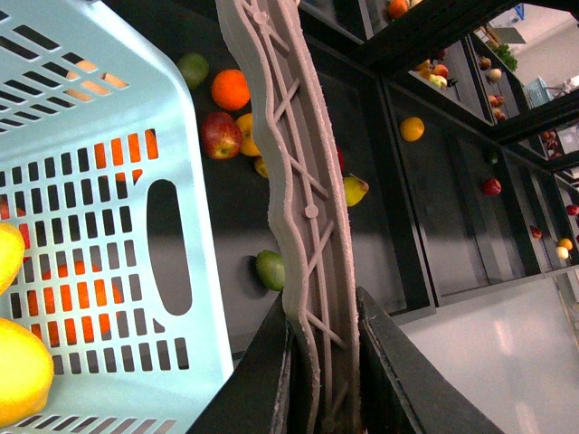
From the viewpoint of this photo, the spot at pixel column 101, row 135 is 26.6 cm away.
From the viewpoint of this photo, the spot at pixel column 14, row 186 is 28.2 cm away.
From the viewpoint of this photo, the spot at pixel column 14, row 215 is 28.3 cm away.
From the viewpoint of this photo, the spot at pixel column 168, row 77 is 22.6 cm away.
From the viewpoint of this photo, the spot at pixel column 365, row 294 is 8.8 cm away.
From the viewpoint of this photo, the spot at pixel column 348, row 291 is 7.6 cm away.
